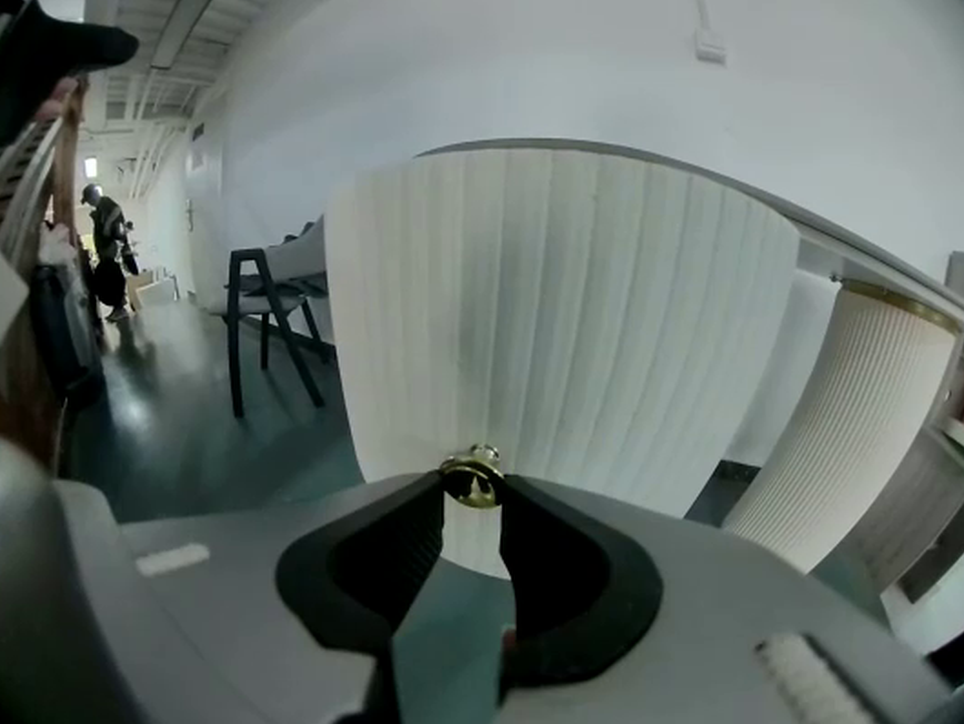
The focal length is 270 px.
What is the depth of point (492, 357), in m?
0.10
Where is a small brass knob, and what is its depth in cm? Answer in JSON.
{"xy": [473, 475], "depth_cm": 10.1}
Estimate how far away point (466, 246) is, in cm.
9.8
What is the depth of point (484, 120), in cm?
72.9
